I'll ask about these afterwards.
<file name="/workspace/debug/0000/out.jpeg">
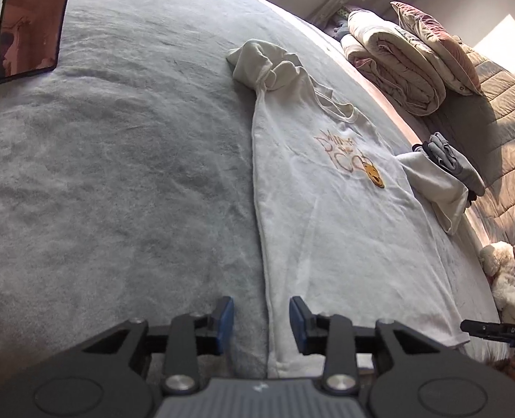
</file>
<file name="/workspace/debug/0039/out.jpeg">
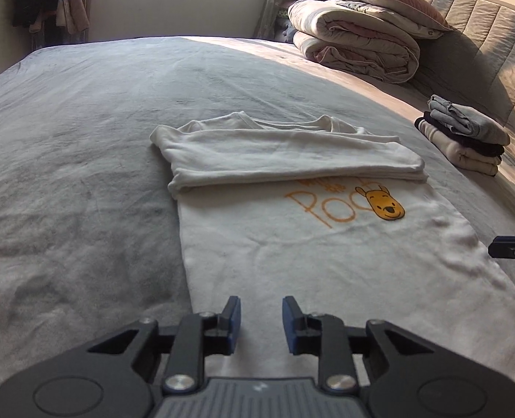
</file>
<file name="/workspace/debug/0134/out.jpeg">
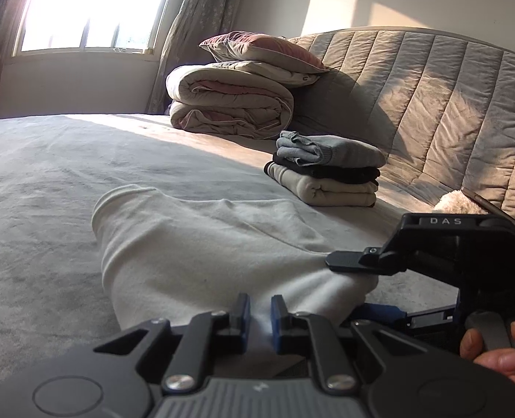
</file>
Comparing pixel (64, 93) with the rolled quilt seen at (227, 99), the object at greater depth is pixel (64, 93).
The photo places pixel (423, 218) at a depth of 14.2 centimetres.
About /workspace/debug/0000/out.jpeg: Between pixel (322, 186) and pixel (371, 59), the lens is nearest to pixel (322, 186).
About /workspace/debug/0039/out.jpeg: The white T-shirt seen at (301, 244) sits 22.6 centimetres from the camera.
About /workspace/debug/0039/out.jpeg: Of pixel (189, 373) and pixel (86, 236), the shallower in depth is pixel (189, 373).
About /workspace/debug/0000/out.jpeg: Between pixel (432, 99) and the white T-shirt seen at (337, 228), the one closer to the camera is the white T-shirt seen at (337, 228).
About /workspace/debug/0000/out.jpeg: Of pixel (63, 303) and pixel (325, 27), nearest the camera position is pixel (63, 303).
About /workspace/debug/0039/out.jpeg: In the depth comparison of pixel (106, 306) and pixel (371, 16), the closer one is pixel (106, 306).
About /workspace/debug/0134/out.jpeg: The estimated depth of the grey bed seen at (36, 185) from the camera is 32.0 centimetres.
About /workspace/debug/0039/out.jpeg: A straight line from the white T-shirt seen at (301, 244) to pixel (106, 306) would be 15.9 centimetres long.
